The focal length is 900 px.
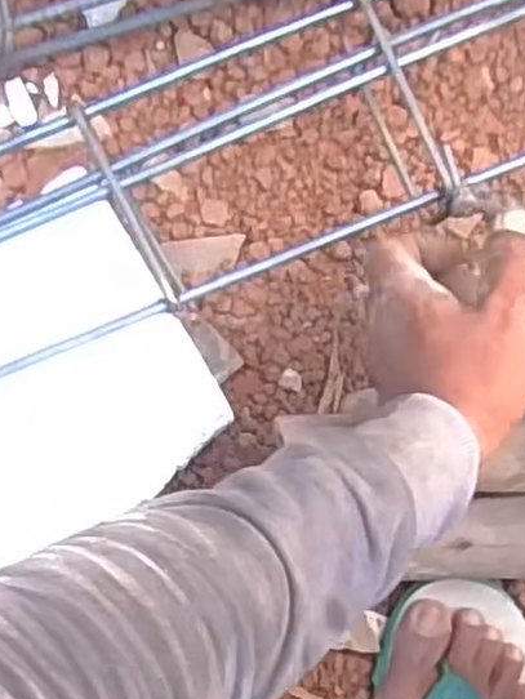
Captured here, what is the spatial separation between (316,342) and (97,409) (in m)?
0.166

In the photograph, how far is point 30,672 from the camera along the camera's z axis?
270 mm

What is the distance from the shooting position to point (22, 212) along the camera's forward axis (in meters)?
0.542

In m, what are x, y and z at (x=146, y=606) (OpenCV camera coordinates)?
(-0.040, 0.090, 0.305)

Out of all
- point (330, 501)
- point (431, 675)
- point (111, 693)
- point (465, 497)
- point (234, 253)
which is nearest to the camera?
point (111, 693)

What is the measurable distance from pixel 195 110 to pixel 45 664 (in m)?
0.471

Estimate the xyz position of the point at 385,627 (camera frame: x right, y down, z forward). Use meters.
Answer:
(0.086, 0.195, 0.620)

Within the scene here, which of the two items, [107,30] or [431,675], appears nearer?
[431,675]

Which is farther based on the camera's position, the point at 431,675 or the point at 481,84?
the point at 481,84

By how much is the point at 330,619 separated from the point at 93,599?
0.394 feet

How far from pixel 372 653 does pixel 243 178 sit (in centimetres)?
34.8

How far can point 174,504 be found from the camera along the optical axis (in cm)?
36.3

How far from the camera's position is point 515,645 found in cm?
61.2

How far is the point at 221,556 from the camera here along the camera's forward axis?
0.335 m

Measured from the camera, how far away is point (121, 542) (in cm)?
32.8

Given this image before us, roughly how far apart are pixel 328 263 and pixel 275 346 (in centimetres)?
7.0

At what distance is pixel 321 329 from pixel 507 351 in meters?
0.228

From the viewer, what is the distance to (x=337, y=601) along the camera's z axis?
1.223 feet

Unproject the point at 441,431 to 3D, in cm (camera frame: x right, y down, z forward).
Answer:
(8.1, 3.8, 41.0)

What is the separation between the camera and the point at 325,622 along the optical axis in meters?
0.372

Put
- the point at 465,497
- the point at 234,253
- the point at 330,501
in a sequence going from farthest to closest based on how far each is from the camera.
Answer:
the point at 234,253
the point at 465,497
the point at 330,501

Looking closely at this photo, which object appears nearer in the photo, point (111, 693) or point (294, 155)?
point (111, 693)

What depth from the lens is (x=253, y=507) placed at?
359 mm
